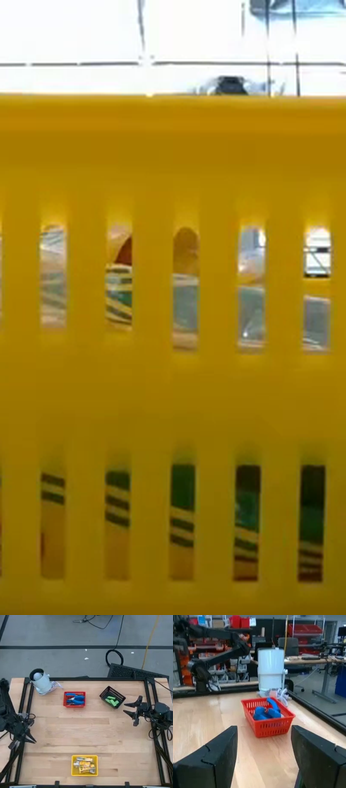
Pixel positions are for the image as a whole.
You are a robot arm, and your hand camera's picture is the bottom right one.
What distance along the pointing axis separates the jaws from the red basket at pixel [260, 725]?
about 25.4 cm
